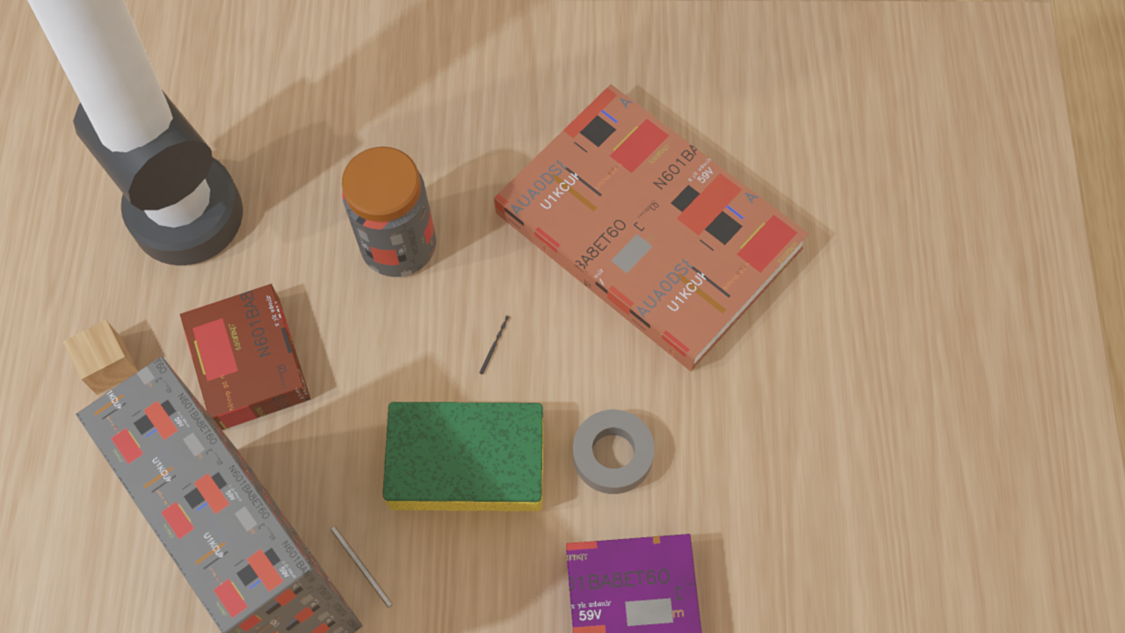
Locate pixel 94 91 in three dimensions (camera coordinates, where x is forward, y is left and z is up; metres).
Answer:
(0.864, 0.305, 0.146)

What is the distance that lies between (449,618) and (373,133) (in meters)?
0.409

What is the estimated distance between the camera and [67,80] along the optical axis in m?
1.131

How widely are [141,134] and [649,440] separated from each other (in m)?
0.423

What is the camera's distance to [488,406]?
38.58 inches

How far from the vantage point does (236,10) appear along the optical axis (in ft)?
3.795

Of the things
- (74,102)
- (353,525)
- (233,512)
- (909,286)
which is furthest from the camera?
(74,102)

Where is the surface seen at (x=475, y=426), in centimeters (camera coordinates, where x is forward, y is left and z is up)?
(97.4, 6.4, -8.1)

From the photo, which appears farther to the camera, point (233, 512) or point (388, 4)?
point (388, 4)

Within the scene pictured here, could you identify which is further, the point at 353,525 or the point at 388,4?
the point at 388,4

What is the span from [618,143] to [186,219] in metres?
0.346

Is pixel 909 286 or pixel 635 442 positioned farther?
pixel 909 286

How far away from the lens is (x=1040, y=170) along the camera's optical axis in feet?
3.574

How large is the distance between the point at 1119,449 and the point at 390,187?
579 millimetres

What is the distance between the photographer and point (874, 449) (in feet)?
3.278

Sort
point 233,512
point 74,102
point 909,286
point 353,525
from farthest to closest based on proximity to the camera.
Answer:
1. point 74,102
2. point 909,286
3. point 353,525
4. point 233,512

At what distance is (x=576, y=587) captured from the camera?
0.932 meters

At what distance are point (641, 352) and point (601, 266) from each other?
7.3 centimetres

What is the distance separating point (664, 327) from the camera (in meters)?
1.010

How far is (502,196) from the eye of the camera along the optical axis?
105.4 cm

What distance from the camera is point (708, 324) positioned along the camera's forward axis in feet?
3.314

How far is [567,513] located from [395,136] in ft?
1.156

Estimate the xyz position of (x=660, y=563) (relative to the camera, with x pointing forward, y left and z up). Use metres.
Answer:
(0.938, -0.069, -0.175)
